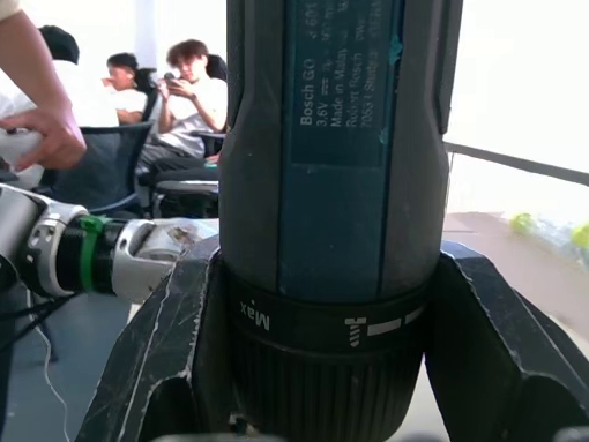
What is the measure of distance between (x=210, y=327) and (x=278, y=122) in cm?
3.1

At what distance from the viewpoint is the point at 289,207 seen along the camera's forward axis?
0.217ft

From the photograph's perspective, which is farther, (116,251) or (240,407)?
(116,251)

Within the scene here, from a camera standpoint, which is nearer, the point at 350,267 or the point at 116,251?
the point at 350,267

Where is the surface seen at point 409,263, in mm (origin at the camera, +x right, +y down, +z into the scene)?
(18, 7, 71)

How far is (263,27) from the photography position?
0.060 metres

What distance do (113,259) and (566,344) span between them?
309 mm

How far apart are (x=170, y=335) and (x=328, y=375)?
0.027 meters

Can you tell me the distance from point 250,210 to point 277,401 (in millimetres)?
34

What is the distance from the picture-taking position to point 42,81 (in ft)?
2.251

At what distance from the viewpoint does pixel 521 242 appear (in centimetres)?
66.6

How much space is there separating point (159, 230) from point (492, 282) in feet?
0.957

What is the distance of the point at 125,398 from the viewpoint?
0.058m

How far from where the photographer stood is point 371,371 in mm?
76

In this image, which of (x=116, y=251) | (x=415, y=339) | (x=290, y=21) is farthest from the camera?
(x=116, y=251)

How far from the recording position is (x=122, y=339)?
65mm

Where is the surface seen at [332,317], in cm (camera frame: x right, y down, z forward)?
(0.6, 1.5, 7.0)

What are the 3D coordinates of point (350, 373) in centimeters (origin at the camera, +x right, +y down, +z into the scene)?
(0.9, 2.5, 7.5)

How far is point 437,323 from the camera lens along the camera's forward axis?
3.23 inches

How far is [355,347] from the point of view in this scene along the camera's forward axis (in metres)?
0.073

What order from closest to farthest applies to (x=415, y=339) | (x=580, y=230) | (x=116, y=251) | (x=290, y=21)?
(x=290, y=21) < (x=415, y=339) < (x=116, y=251) < (x=580, y=230)

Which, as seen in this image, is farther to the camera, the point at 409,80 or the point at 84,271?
the point at 84,271

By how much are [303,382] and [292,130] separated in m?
0.041
